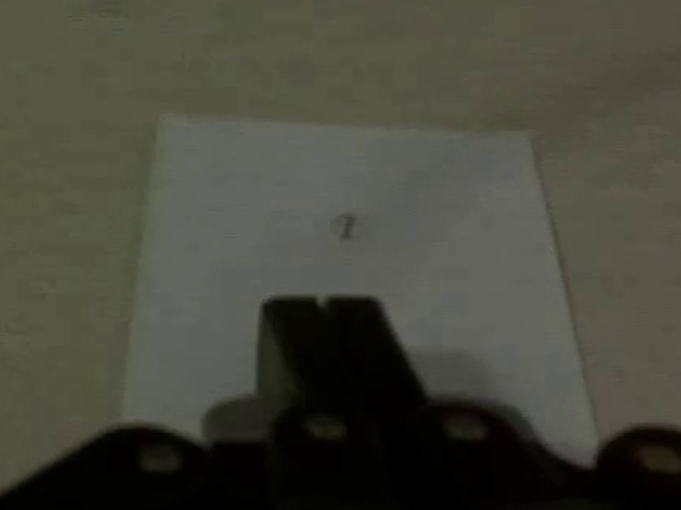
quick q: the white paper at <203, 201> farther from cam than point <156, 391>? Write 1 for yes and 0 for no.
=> 1
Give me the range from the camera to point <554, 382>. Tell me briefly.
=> Around 220 mm.
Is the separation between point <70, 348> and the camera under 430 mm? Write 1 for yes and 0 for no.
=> 1
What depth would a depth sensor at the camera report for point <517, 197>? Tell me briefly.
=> Close to 252 mm.
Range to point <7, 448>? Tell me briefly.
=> Approximately 197 mm.
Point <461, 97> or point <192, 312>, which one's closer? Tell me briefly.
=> Looks like point <192, 312>.
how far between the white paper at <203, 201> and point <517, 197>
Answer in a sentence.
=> It's about 64 mm.
